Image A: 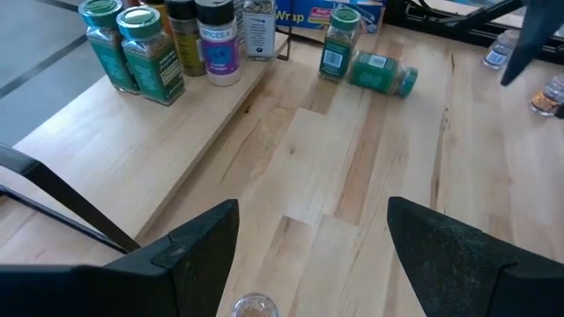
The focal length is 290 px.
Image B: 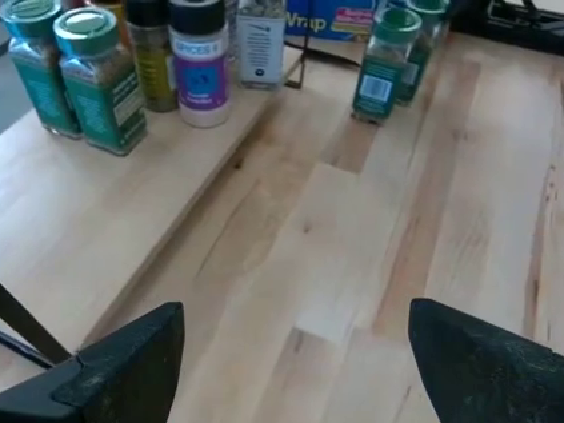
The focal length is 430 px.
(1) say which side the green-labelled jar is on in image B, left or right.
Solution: left
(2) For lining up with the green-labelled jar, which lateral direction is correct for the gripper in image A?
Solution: right
